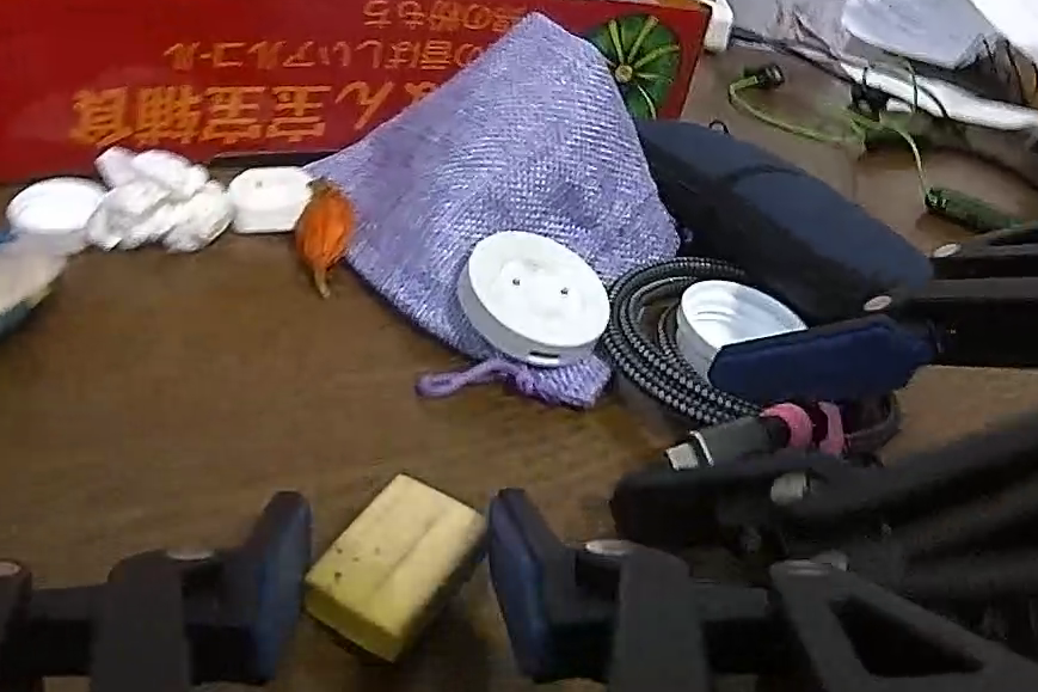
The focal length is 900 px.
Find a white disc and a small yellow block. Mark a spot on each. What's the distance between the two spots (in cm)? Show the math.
White disc: pixel (532, 300), depth ≈ 22.4 cm
Small yellow block: pixel (400, 569), depth ≈ 15.1 cm
Gap across the image ≈ 5.7 cm
Depth gap = 22.4 - 15.1 = 7.3 cm
Distance = √(gap across the image² + depth gap²) = √(5.7² + 7.3²) = 9.3 cm
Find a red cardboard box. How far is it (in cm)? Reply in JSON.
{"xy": [173, 79], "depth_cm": 26.7}
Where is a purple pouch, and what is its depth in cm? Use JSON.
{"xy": [508, 175], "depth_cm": 24.6}
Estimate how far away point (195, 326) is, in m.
0.228
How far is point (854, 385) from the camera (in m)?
0.186
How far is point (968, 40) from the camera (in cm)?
61.1
